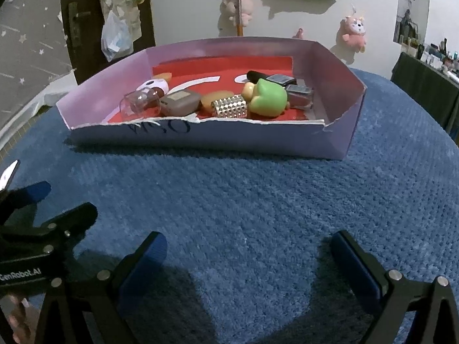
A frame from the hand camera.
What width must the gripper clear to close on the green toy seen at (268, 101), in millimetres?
42 mm
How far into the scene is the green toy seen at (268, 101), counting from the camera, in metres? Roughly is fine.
0.18 m
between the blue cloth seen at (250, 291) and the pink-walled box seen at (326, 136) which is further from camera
The pink-walled box
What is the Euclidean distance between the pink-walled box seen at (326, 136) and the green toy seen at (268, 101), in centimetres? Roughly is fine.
7 cm
